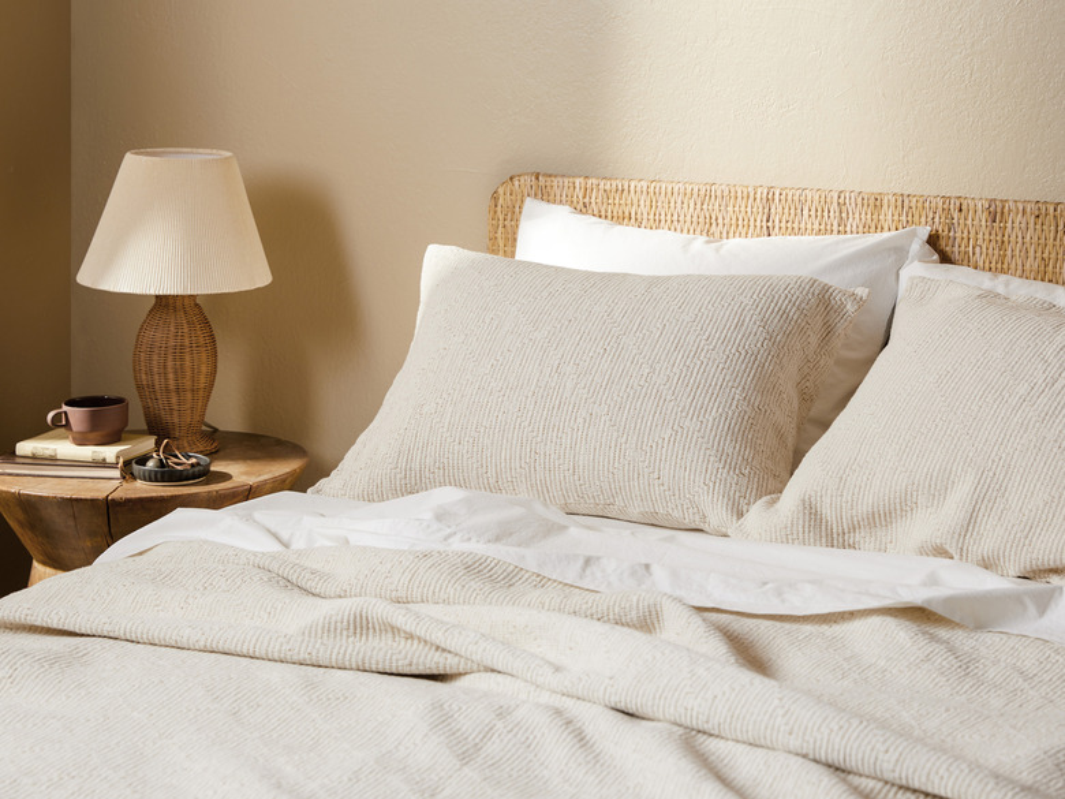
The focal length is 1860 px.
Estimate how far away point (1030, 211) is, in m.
2.717
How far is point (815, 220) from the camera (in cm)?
283.3
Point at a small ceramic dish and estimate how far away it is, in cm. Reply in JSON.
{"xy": [168, 471], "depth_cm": 284.3}
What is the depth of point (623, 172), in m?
2.998
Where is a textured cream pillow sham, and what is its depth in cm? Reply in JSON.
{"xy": [602, 389], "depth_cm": 244.7}
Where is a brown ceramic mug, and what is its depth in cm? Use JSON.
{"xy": [92, 418], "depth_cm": 291.1}
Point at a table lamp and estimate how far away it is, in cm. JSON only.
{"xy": [175, 264], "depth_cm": 291.9}
